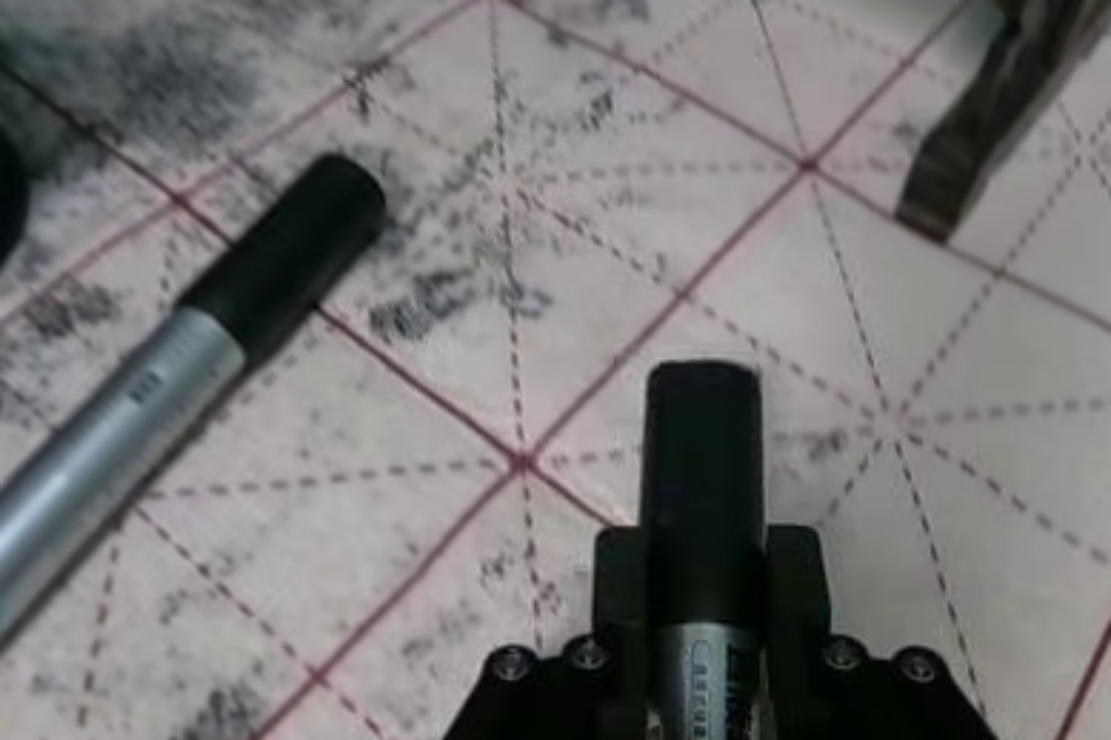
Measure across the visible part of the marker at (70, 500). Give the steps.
True span ≈ 1.7 cm
Edge pixels: (26, 457), (102, 530)
Span in the image = √((102 - 26)² + (530 - 457)²) = 105 px
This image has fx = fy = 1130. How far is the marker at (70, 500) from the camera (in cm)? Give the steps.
Distance = focal length · true span / span in the image = 1130 · 1.7 / 105 = 18.3 cm
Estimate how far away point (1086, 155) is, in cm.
26.8
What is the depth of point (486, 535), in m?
0.195
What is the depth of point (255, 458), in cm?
20.2
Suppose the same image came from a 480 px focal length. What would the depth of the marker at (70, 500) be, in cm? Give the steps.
Distance = focal length · true span / span in the image = 480 · 1.7 / 105 = 7.8 cm
